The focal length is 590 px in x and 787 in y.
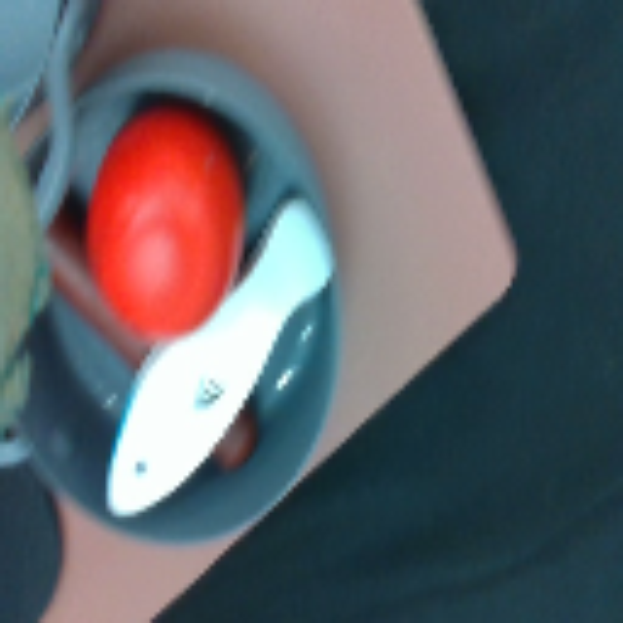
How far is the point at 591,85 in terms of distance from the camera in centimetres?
24.3

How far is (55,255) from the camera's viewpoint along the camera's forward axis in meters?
0.244

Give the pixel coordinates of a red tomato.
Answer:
[167, 216]

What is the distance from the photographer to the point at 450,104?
9.64 inches

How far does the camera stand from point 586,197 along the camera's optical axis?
0.846 ft

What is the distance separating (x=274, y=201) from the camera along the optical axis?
0.821 feet

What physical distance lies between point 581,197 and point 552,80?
1.61 inches

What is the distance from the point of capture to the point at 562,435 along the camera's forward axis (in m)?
0.299

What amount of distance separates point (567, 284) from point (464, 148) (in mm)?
70

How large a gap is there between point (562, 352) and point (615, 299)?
29mm

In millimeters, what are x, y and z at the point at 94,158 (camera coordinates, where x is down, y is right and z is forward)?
(-49, -88, 244)

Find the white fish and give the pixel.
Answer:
(231, 367)

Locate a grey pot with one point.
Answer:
[304, 396]

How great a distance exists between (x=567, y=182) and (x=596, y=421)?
0.095 m

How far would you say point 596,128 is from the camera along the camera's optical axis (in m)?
0.249

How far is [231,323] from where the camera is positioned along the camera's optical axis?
24.0 cm

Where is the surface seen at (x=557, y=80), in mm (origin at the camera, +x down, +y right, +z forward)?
(-72, 100, 244)
